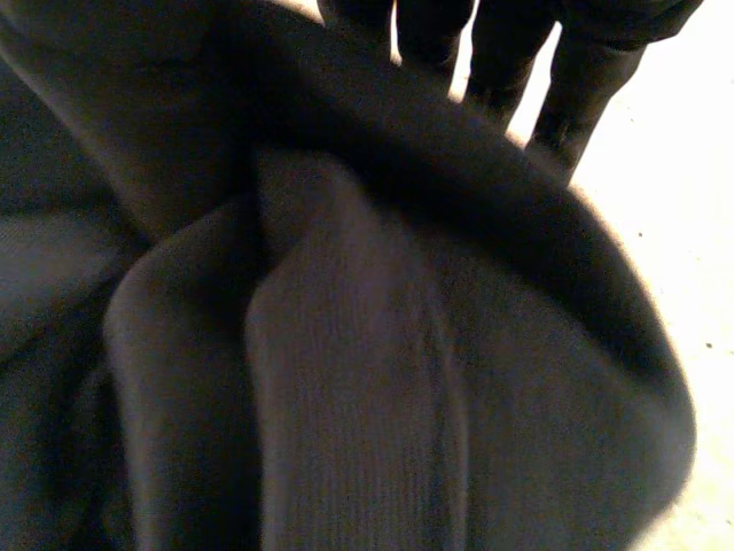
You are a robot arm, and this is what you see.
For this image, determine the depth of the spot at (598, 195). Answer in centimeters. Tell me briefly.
The spot at (598, 195) is at a depth of 51.1 cm.
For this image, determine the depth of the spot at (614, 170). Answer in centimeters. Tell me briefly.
The spot at (614, 170) is at a depth of 51.5 cm.
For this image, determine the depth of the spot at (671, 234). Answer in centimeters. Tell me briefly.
The spot at (671, 234) is at a depth of 48.8 cm.
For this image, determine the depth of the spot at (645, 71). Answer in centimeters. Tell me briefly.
The spot at (645, 71) is at a depth of 53.5 cm.
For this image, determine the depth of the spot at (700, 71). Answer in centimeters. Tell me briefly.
The spot at (700, 71) is at a depth of 52.4 cm.
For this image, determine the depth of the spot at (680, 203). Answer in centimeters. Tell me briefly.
The spot at (680, 203) is at a depth of 49.4 cm.
